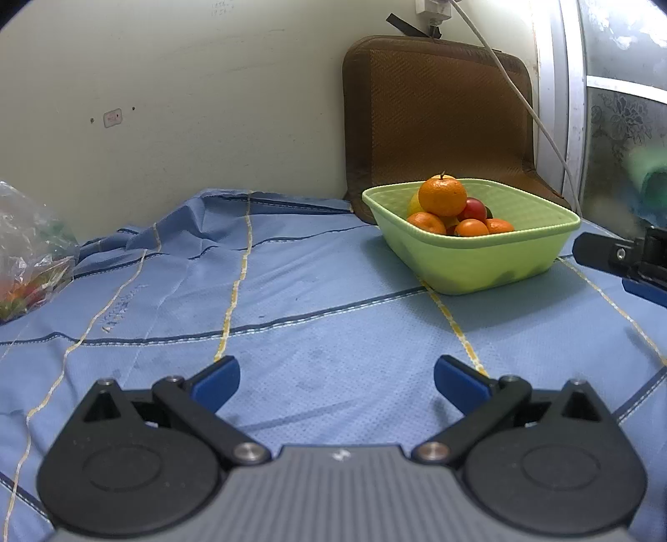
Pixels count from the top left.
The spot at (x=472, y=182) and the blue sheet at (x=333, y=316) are 26 cm apart.
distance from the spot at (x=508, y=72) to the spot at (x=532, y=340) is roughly 50 cm
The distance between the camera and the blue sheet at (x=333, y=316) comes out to 22 cm.
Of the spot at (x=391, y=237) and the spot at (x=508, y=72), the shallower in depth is the spot at (x=391, y=237).
